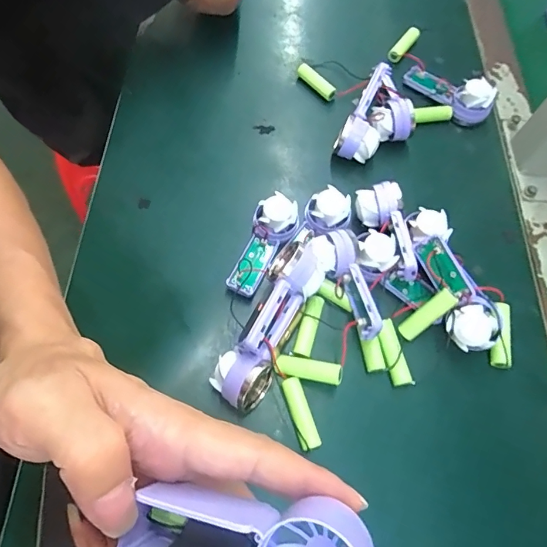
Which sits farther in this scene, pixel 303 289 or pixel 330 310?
pixel 330 310

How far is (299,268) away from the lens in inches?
13.04

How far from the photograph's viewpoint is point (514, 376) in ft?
1.182

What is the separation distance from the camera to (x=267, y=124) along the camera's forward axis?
0.449 meters

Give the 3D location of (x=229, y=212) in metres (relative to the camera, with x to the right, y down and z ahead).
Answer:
(-0.042, -0.058, 0.406)

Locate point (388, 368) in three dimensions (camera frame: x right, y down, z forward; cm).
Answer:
(8.6, 7.2, 34.2)

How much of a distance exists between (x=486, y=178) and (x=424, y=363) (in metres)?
0.199

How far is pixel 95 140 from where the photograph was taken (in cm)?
67.7

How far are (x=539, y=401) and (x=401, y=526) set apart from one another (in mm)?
145

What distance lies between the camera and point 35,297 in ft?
0.776

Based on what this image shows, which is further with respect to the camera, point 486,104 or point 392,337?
point 486,104

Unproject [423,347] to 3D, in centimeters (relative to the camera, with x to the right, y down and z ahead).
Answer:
(11.8, 5.8, 35.8)

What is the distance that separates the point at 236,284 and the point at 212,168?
5.50 inches

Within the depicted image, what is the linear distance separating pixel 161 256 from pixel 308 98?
9.61 inches

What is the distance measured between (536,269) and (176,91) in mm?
403

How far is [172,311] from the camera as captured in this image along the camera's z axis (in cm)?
35.8

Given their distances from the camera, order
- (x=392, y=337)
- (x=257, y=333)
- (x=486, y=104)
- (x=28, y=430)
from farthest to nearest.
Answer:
1. (x=486, y=104)
2. (x=392, y=337)
3. (x=257, y=333)
4. (x=28, y=430)

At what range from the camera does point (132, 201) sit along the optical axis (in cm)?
40.1

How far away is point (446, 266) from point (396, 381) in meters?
0.100

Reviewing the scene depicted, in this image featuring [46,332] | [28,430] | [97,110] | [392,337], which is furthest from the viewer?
[97,110]

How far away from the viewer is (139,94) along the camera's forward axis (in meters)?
0.458

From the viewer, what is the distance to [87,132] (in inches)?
26.39

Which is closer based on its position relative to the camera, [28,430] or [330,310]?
[28,430]
